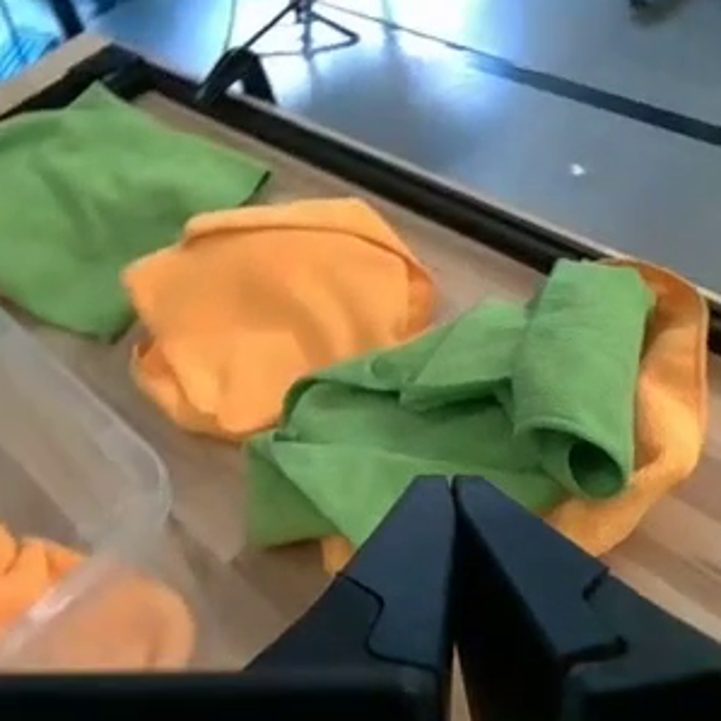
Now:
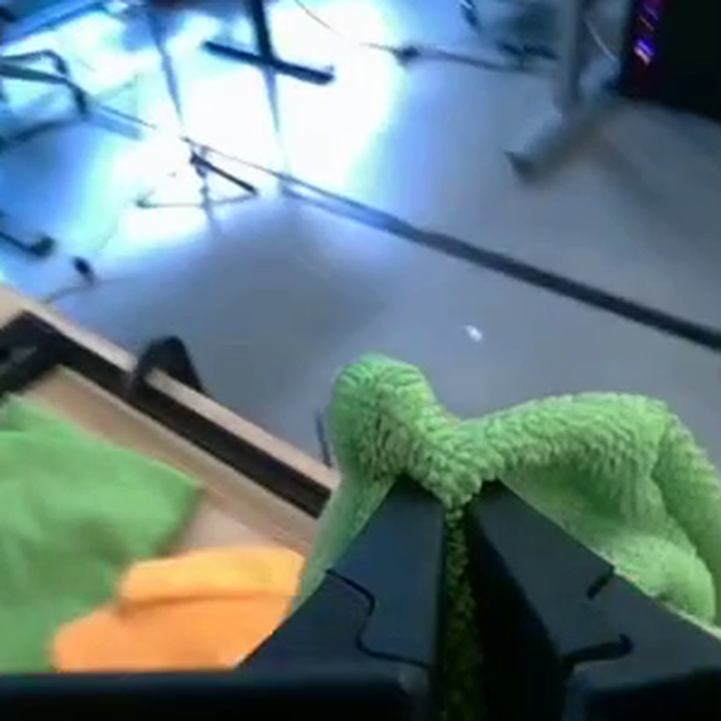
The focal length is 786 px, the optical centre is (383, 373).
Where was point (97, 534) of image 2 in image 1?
[170, 201]
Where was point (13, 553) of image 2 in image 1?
[92, 215]
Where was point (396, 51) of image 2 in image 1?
out of view
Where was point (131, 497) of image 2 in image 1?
[204, 173]
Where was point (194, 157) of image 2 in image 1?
[294, 4]
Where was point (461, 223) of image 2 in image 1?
[571, 62]
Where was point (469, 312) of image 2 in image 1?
[576, 150]
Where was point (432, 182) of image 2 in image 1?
[542, 20]
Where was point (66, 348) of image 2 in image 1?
[148, 71]
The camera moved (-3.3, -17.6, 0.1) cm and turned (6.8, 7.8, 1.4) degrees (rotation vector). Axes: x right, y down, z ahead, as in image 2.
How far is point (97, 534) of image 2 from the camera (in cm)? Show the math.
Match in image 1: (170, 201)
Lens distortion: small
With the camera's turn undone = (170, 201) rotated by (-6.8, -7.8, -1.4) degrees = (52, 298)
Parallax in y = 298 − 534 = -236 px
Pixels from centre = 298 − 373 = -75 px
Depth = (focal length × move down − pixels from centre × move ahead) ÷ parallax = (786 × (-17.6) − (-75) × 0.1) ÷ (-236) = (-13833.6 − (-7.5)) ÷ (-236) = -13826.1 ÷ (-236) = 58.6 cm
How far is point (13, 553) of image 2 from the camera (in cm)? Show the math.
Match in image 1: (92, 215)
Lens distortion: small
With the camera's turn undone = (92, 215) rotated by (-6.8, -7.8, -1.4) degrees = (-34, 312)
Parallax in y = 312 − 553 = -241 px
Pixels from centre = 312 − 373 = -61 px
Depth = (focal length × move down − pixels from centre × move ahead) ÷ parallax = (786 × (-17.6) − (-61) × 0.1) ÷ (-241) = (-13833.6 − (-6.1)) ÷ (-241) = -13827.5 ÷ (-241) = 57.4 cm
